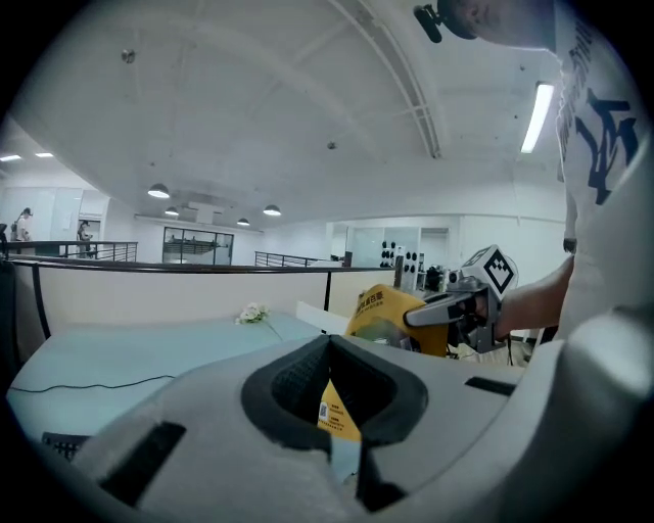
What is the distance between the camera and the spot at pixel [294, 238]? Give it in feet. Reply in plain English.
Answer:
The spot at pixel [294, 238] sits 17.9 feet from the camera.
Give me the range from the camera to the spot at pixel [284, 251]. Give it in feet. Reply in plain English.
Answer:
The range from the camera to the spot at pixel [284, 251] is 18.7 feet.
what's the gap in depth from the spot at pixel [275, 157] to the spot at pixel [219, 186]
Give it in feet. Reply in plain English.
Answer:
The distance from the camera to the spot at pixel [219, 186] minus the distance to the spot at pixel [275, 157] comes out to 3.2 feet.
